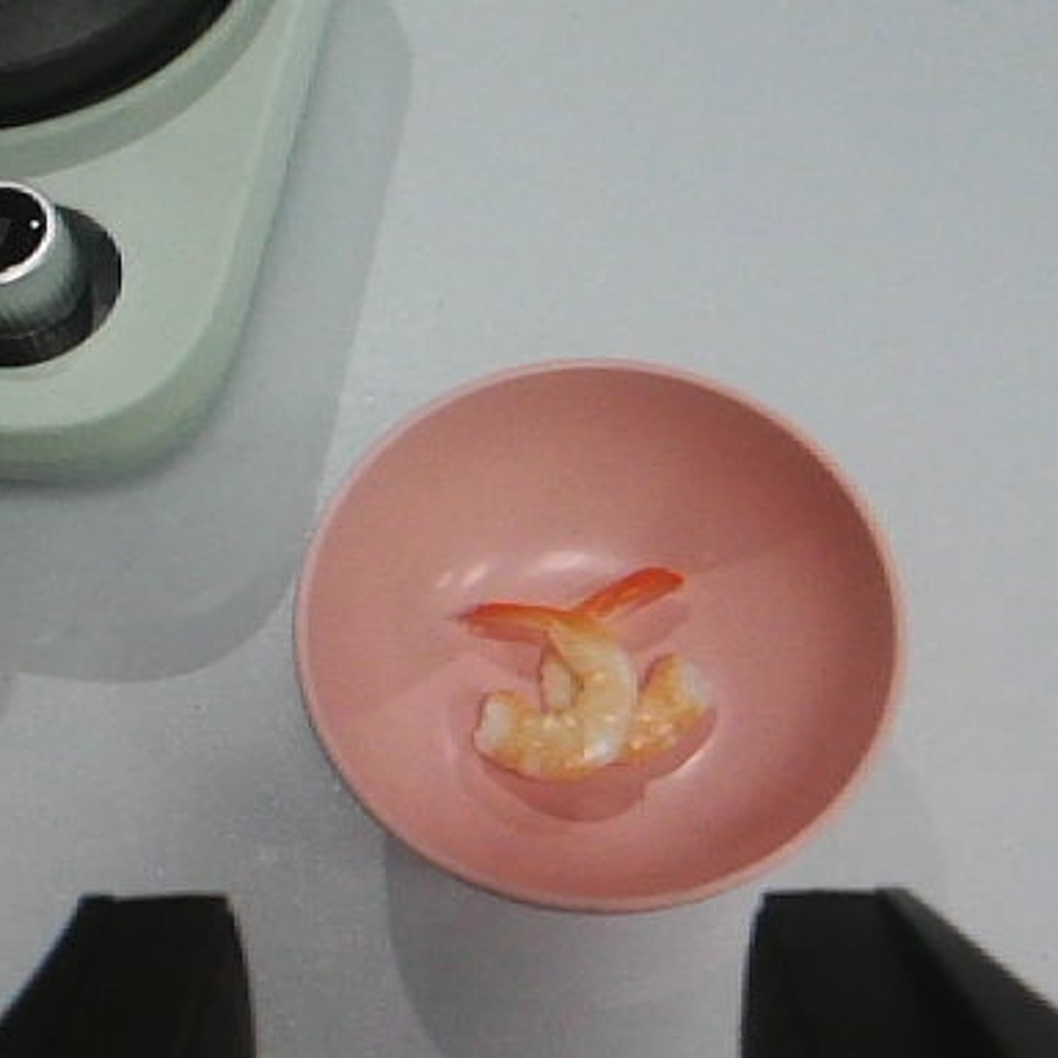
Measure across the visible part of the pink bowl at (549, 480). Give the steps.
Actual size ≈ 13.2 cm
Edges: (298, 636), (899, 636)
Size in pixels = 899 - 298 = 601 px
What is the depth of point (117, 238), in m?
0.351
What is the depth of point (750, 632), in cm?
34.0
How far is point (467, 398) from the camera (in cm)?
32.5
